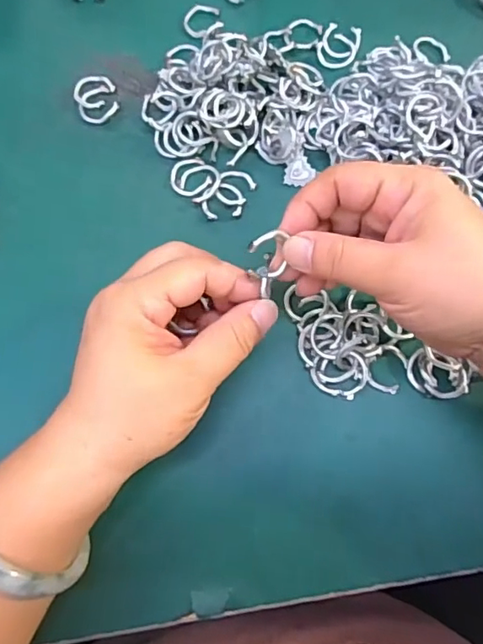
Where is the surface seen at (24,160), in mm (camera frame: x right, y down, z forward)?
(-140, -105, 331)

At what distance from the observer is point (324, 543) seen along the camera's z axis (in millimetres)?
279

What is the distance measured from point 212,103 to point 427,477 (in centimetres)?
24.6

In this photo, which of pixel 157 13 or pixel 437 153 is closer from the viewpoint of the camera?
pixel 437 153

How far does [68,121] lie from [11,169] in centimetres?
4.8

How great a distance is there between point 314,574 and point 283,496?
1.55 inches

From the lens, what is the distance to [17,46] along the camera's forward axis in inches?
13.90

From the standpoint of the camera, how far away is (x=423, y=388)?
0.289 m

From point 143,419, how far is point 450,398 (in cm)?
16.9

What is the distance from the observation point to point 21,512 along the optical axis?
21.8cm

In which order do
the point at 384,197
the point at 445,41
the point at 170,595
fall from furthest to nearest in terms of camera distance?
the point at 445,41
the point at 170,595
the point at 384,197

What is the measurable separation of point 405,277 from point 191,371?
3.77 inches

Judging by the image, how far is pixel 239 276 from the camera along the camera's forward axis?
24.0cm

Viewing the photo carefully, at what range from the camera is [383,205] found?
223mm

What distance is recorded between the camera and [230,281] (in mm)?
239

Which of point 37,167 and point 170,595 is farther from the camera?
point 37,167

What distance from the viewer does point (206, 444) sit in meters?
0.288

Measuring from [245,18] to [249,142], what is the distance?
102mm

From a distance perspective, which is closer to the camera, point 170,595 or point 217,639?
point 170,595

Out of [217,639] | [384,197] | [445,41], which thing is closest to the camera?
[384,197]

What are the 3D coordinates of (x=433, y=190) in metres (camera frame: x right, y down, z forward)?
(0.079, -0.054, 0.209)

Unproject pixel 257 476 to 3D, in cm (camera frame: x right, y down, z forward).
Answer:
(0.9, 8.2, 28.7)

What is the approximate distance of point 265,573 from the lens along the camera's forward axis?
27.6cm
